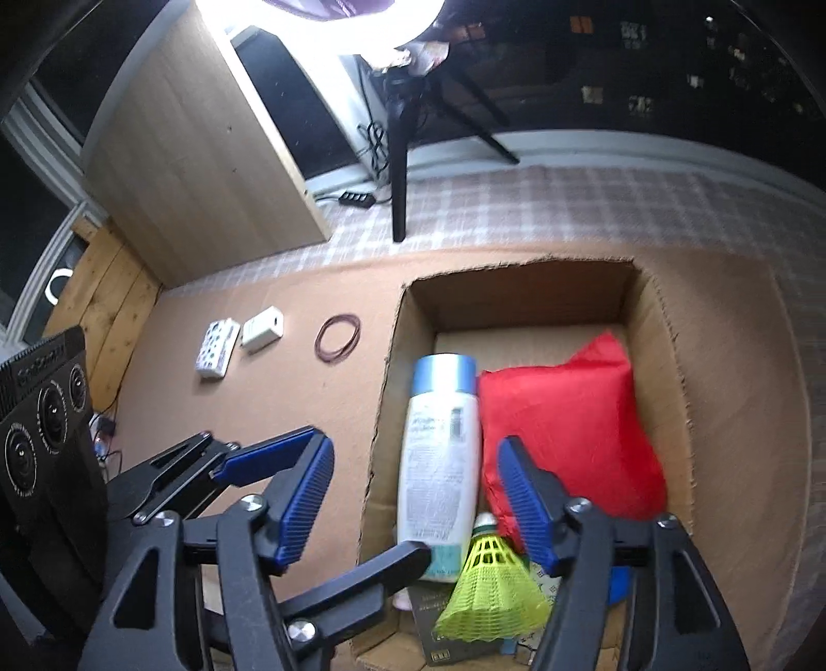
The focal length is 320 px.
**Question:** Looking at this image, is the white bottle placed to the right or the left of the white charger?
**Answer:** right

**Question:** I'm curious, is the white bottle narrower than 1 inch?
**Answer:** No.

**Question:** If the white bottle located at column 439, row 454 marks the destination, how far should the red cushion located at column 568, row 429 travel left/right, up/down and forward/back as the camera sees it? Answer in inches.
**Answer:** 2.6 to the left, 0.7 down, 1.0 forward

